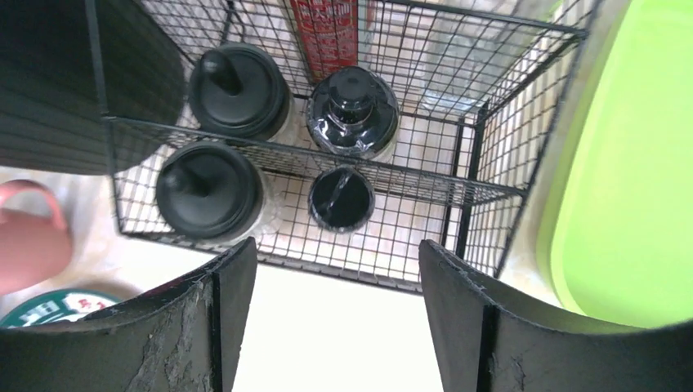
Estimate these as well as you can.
Q1. Hit the black lid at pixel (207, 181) sideways toward the nearest side edge of the frame. Which way is that, right or left?
A1. left

Q2. Turning the image 90 degrees counterclockwise, in which half would the black lid land, top or bottom?
A2. bottom

